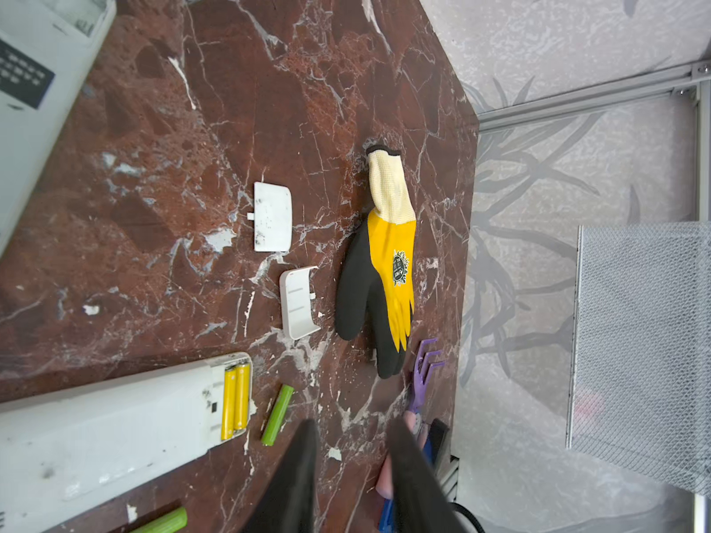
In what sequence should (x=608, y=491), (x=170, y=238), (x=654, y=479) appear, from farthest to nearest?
(x=608, y=491) → (x=654, y=479) → (x=170, y=238)

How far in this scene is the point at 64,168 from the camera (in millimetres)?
142

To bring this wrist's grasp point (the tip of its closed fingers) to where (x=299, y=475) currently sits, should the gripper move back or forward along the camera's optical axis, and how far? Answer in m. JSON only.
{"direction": "back", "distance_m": 0.021}

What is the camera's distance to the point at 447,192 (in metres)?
0.54

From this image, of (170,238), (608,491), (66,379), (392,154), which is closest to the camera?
(66,379)

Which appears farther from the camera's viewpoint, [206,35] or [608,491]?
[608,491]

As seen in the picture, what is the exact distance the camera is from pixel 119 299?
16.2 centimetres

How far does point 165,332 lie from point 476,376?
65.2 centimetres

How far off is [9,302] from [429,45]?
1.743ft

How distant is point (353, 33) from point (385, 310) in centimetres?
27.4

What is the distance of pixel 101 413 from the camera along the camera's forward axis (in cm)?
14.5

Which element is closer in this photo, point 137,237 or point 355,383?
point 137,237

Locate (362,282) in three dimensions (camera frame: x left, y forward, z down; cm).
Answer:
(-0.8, 30.7, 1.5)

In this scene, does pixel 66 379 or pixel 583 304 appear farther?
pixel 583 304

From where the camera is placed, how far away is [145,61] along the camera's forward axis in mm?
166

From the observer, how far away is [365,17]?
1.064ft

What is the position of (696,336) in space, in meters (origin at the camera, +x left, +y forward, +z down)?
(-0.529, 0.465, 0.101)

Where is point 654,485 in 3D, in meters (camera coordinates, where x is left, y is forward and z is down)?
(-0.491, 0.492, 0.335)

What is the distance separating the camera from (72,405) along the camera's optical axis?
137mm

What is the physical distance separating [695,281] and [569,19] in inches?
17.05

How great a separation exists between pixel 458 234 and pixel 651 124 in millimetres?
386

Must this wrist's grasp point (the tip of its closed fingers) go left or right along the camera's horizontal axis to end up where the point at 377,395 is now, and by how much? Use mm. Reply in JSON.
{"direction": "right", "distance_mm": 29}

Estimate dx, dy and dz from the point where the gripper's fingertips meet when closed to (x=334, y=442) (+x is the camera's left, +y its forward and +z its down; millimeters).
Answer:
(20, 222, 123)

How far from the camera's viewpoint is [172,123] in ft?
0.58

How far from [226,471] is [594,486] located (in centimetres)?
65.0

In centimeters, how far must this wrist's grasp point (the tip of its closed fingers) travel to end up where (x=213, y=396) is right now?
13.7

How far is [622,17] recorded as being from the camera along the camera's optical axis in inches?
17.94
